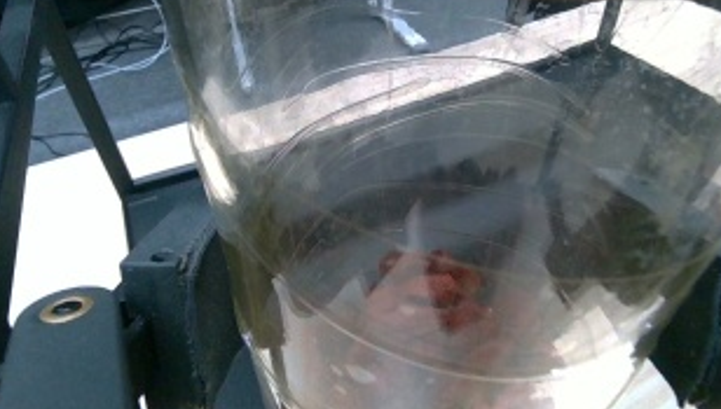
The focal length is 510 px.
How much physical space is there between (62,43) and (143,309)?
0.738 feet

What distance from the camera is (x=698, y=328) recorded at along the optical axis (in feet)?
0.246

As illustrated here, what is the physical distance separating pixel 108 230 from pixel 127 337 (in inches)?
10.18

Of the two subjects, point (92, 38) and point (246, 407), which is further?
point (92, 38)

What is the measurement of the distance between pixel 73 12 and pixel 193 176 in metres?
2.038

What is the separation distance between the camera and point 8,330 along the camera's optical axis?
0.092 m

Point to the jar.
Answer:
(452, 185)

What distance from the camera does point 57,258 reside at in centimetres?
28.6

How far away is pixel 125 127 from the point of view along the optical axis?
1610 millimetres

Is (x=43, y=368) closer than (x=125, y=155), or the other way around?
(x=43, y=368)

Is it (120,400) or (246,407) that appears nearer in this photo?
(120,400)

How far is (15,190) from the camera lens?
11.7 centimetres

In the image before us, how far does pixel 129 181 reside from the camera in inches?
11.95

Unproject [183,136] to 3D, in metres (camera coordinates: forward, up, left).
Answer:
(0.368, 0.049, 0.126)

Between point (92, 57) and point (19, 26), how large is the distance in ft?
6.733

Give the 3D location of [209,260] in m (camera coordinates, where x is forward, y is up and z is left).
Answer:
(0.078, -0.008, 0.023)

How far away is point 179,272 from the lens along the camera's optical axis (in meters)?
0.072

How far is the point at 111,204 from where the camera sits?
31.6 centimetres
